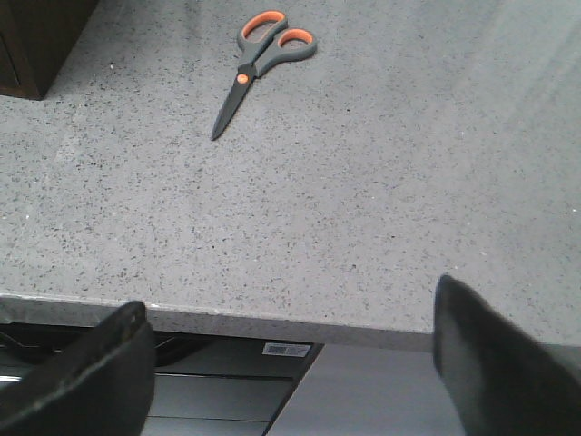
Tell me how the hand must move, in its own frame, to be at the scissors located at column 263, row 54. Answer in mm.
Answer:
The gripper should go 30 mm left, 57 mm up and 373 mm forward.
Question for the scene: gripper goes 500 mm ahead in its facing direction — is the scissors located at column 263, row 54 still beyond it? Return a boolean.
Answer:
false
